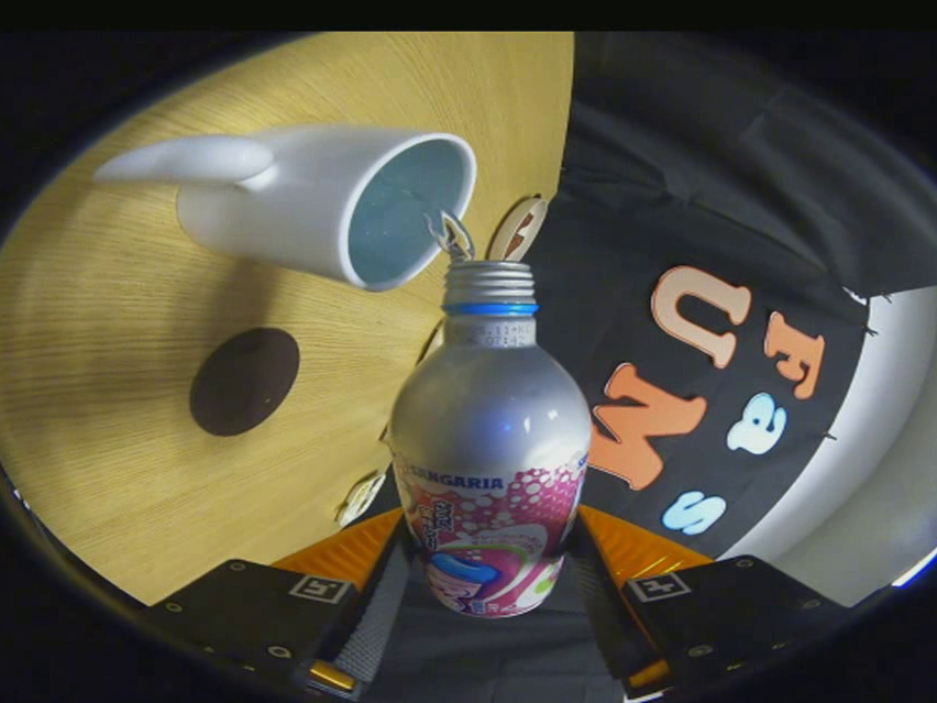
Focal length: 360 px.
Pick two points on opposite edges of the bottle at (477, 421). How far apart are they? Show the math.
True span: about 5.9 cm
Edges: (396, 399), (587, 452)
Apparent span = sqrt((587 - 396)^2 + (452 - 399)^2) = 198 px
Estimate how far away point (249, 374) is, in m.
0.227
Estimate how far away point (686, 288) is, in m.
0.779
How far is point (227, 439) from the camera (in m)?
0.235
